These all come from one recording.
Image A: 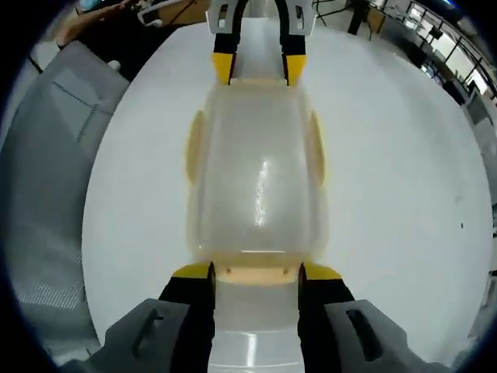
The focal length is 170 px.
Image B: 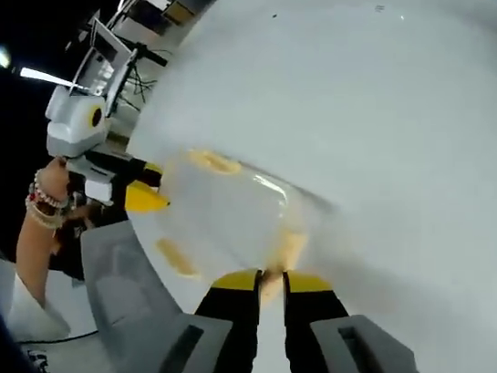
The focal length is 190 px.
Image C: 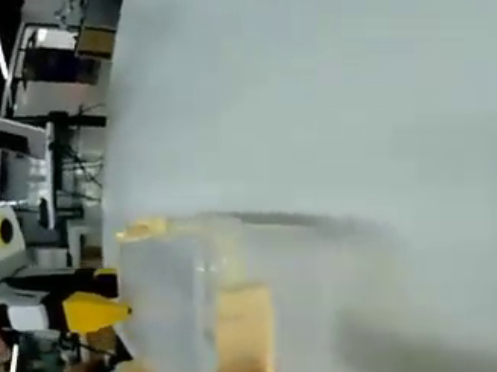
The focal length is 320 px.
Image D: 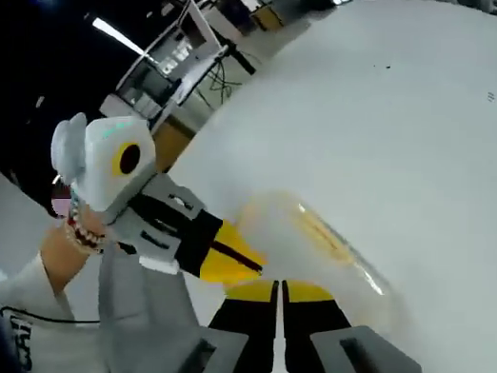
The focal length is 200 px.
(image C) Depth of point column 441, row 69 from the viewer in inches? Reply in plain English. It's roughly 4.5 in from the lens.
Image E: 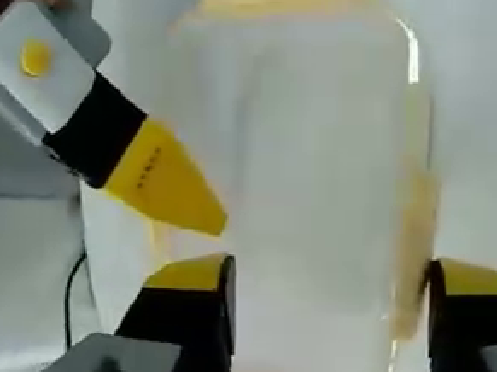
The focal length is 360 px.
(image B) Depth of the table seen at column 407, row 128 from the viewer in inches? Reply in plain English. About 5.2 in.
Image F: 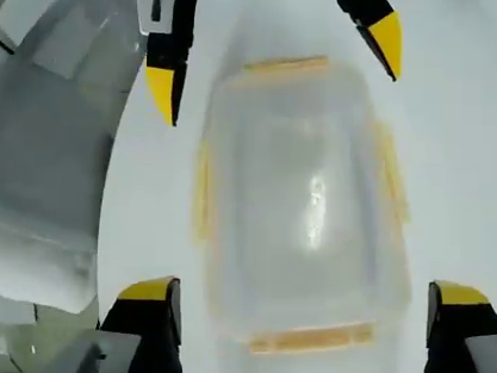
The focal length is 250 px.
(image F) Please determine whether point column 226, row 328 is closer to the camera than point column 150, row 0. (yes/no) no
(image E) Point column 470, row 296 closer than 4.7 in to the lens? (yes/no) yes
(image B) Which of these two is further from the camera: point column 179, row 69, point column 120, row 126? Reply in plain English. Looks like point column 120, row 126.
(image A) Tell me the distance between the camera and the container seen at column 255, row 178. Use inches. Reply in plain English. About 5.4 in from the camera.
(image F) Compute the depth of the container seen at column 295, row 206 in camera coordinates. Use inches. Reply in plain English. Close to 7.9 in.
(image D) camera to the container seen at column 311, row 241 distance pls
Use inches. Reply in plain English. Depth: 9.2 in.
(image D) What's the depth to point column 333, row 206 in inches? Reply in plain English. Estimated at 9.3 in.
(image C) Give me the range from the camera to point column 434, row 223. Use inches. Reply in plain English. About 4.5 in from the camera.
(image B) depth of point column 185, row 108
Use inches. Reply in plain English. 15.0 in.
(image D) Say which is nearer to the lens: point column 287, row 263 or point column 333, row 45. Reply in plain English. Point column 287, row 263 is closer to the camera.
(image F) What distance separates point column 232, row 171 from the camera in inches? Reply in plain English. Approximately 8.8 in.
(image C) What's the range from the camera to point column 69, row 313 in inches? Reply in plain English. It's about 7.7 in away.
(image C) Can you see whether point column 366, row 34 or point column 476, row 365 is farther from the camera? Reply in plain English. Point column 366, row 34 is farther.
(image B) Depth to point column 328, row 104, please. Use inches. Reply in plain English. Close to 7.4 in.
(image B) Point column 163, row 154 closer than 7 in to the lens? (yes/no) no
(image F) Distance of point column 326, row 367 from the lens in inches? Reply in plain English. Somewhere near 6.1 in.
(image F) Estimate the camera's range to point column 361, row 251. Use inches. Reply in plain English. Somewhere near 6.9 in.
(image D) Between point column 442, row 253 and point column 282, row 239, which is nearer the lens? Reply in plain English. Point column 442, row 253 is the nearer one.
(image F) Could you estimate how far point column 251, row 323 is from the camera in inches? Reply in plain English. Its depth is about 7.1 in.
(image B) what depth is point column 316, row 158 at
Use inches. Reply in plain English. Looks like 7.4 in.
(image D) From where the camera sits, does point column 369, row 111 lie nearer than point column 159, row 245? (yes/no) no
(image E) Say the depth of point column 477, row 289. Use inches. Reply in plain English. Looks like 3.3 in.
